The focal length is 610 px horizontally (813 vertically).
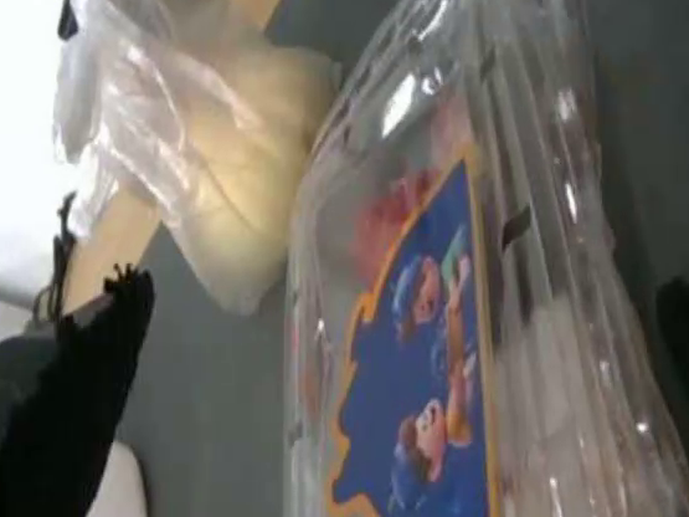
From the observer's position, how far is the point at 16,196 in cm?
82.7

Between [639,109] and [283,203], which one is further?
[283,203]

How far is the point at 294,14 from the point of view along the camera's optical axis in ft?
1.09

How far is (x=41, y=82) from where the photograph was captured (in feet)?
2.35

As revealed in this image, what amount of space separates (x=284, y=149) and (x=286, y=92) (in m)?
0.02

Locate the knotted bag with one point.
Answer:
(190, 170)

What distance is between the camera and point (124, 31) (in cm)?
20.9

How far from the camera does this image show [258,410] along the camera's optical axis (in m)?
0.26

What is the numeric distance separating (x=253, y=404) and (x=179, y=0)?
0.13 m

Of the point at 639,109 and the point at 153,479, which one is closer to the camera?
the point at 639,109

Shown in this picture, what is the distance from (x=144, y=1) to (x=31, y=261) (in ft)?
2.61

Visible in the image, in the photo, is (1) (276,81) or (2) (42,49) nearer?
(1) (276,81)

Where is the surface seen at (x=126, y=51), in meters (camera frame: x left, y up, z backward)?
(0.074, 0.052, -0.210)

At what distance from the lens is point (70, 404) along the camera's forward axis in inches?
3.50

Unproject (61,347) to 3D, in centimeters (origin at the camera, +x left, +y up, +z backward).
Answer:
(4.2, -1.0, -9.0)

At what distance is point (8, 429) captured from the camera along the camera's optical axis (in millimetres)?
76

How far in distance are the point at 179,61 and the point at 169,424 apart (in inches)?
6.90

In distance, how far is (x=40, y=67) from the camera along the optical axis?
2.308 ft
